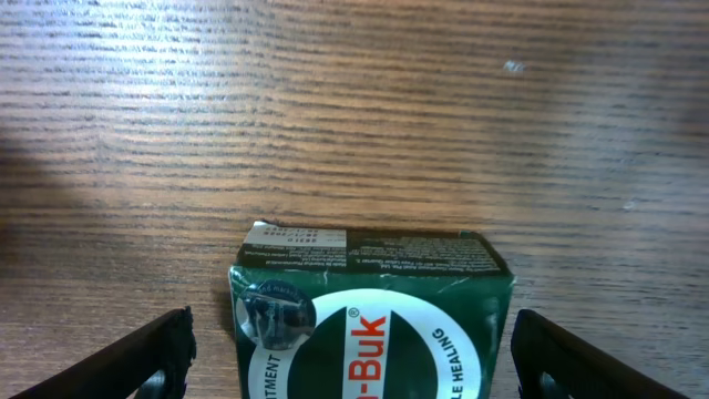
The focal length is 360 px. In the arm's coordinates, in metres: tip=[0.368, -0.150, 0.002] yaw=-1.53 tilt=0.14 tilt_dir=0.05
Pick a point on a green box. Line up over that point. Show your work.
Green box: at (370, 306)
Going straight down, the gripper lands at: (352, 327)
Offset right in the image ≈ 0.005 m
Offset up in the image ≈ 0.015 m
Image right, in the arm's axes = (cos(yaw), sin(yaw)) = (cos(-1.53), sin(-1.53)) = (0.041, -0.999)
Image up, in the arm's axes = (-sin(yaw), cos(yaw)) = (0.999, 0.041)
Move = offset right × image right + offset up × image up = 0.005 × (0.041, -0.999) + 0.015 × (0.999, 0.041) = (0.015, -0.004) m
Target = tip + move = (0.368, -0.150) + (0.015, -0.004) = (0.383, -0.154) m
Distance to move = √(0.015² + (-0.004)²) = 0.016 m
Already lined up (within 0.02 m)? 0.016 < 0.02, so yes
